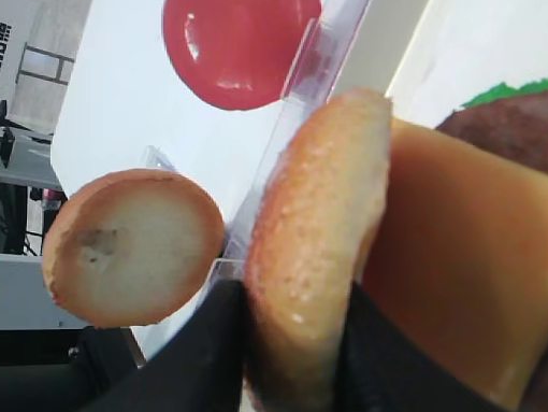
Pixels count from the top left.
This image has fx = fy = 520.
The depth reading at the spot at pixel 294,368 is 98 millimetres.
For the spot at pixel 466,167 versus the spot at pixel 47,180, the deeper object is the spot at pixel 47,180.
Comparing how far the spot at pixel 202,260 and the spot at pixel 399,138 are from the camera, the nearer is the spot at pixel 399,138.
